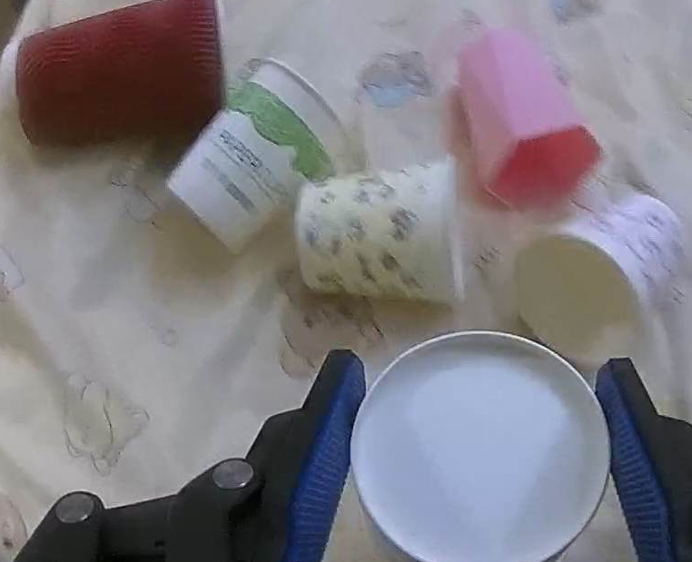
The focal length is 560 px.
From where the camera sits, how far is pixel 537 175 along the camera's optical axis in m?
0.278

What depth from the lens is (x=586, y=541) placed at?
0.217m

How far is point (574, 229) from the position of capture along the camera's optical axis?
0.220 m

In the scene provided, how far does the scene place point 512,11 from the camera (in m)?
0.364

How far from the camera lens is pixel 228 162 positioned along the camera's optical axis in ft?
0.852

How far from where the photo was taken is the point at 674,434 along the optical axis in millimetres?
80

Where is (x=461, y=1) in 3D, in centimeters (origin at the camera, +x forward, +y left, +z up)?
(37.0, -7.8, 20.6)

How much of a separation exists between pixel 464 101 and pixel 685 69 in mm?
182

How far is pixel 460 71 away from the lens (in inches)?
12.48

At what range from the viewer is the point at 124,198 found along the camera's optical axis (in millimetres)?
301

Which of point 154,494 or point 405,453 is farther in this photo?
point 154,494

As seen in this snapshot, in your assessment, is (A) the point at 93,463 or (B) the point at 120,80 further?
(B) the point at 120,80

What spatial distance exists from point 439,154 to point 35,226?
23.5cm

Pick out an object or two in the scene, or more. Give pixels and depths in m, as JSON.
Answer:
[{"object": "patterned cup", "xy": [381, 235], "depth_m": 0.238}, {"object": "pink cup", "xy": [525, 118], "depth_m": 0.260}, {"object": "green-and-white cup", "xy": [257, 158], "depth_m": 0.261}, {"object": "white paper cup", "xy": [478, 462], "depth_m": 0.091}, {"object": "white printed cup", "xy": [591, 271], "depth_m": 0.217}, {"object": "red ribbed cup", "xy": [121, 68], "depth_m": 0.261}]

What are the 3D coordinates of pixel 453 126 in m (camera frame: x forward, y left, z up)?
(0.322, -0.063, 0.092)

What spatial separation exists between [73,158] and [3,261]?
0.257 ft

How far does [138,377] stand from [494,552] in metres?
0.223

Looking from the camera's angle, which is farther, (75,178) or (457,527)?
(75,178)
